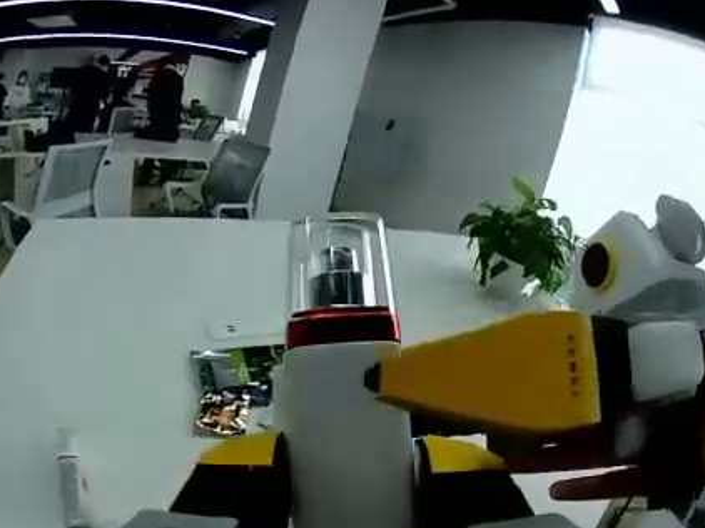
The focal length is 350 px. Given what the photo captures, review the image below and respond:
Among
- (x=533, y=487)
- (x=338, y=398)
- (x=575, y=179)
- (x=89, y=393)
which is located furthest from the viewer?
(x=575, y=179)

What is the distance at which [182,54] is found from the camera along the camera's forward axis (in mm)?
4346

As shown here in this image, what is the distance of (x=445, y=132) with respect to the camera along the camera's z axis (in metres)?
2.943

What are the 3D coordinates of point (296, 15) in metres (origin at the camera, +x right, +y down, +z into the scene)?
(-0.470, -2.093, 2.405)

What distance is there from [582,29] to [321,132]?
241.8 centimetres

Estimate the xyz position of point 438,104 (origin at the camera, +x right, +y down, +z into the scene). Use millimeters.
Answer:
(798, -1496, 2989)

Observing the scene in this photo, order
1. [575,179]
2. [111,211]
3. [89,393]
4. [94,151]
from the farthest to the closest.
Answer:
[575,179] → [111,211] → [94,151] → [89,393]

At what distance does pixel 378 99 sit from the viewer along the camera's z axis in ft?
11.739

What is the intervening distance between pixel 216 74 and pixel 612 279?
237.97 inches

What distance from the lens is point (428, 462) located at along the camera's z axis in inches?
3.35

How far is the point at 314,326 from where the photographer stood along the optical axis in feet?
0.332

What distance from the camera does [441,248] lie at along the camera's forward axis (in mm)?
1416

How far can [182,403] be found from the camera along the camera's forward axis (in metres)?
0.387

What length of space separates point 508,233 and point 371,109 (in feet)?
10.345

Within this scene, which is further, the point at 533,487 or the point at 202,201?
the point at 202,201

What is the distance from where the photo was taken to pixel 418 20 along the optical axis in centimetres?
311.4

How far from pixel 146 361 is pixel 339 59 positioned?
2940 mm

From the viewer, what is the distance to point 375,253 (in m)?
0.118

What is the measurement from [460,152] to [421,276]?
86.13 inches

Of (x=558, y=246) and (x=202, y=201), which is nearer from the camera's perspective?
(x=558, y=246)

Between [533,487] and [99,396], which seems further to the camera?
[533,487]

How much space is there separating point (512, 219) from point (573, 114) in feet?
6.168

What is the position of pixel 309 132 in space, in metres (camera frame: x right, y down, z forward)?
(-0.364, -1.123, 2.858)
